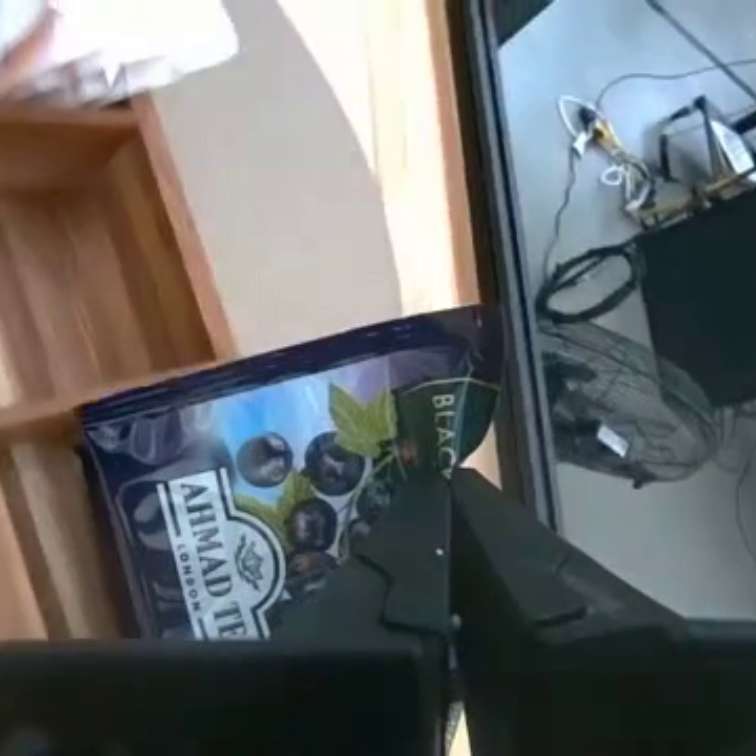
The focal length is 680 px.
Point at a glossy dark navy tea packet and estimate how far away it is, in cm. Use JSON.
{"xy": [250, 458], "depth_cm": 11.7}
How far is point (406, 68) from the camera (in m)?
0.37
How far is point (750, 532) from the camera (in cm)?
226.0
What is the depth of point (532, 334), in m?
0.35
